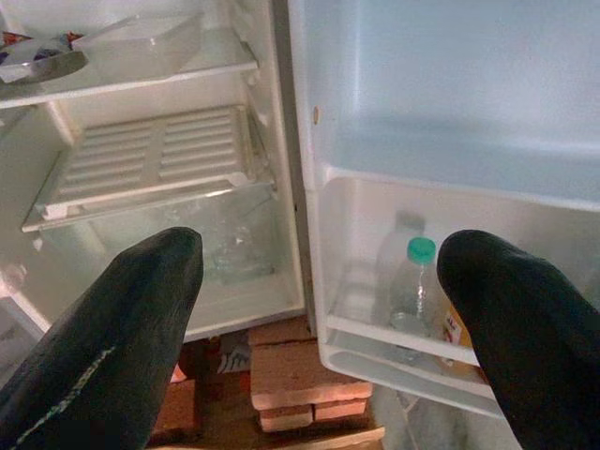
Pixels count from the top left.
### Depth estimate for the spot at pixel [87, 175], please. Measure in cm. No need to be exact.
58

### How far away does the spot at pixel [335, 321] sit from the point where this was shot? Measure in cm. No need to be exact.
47

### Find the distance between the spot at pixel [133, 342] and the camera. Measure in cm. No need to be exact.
6

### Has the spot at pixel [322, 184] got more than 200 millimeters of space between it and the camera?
Yes.

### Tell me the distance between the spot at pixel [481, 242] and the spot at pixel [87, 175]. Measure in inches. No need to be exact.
24

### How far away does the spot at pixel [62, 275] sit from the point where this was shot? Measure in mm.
602

